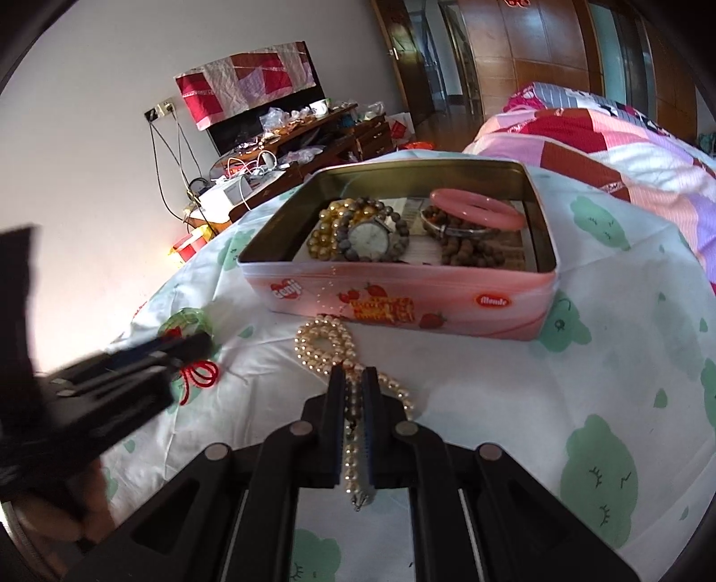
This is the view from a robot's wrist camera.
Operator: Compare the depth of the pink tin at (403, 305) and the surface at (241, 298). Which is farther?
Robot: surface at (241, 298)
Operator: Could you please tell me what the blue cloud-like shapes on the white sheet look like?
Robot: The cloud-like shapes on the white sheet are actually green, and some have simple sleepy faces.
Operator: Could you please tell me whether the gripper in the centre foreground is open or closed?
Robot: Nearly or fully closed
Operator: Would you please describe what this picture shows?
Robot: A dark gripper reaches over a bed toward a pearl-like string of beads, with an open pink tin of bracelets and a watch behind it and a cluttered bedroom in the background.
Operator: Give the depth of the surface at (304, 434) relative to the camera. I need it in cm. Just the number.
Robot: 7.5
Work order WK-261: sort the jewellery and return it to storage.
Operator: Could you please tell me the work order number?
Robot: WK-261
